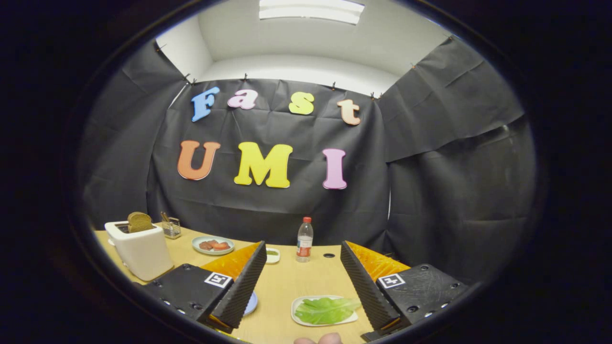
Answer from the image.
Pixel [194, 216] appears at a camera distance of 29.7 in.
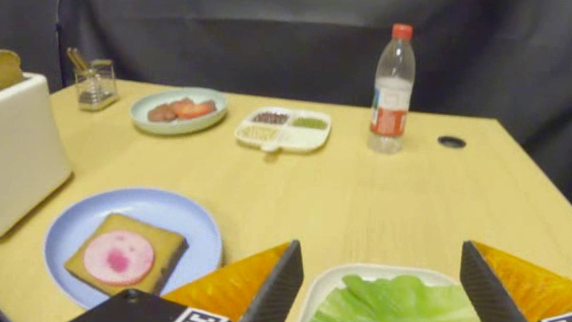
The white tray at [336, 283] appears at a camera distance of 11.3 in.
